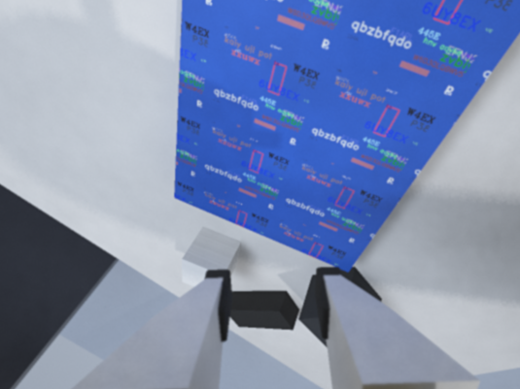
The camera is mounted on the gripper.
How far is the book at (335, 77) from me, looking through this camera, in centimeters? About 16.0 centimeters
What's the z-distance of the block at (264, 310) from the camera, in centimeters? About 31.8 centimeters
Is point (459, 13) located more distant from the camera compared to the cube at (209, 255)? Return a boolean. False
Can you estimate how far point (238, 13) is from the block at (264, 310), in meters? About 0.242 meters
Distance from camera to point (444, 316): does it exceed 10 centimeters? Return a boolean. True
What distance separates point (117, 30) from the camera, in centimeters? About 20.4 centimeters
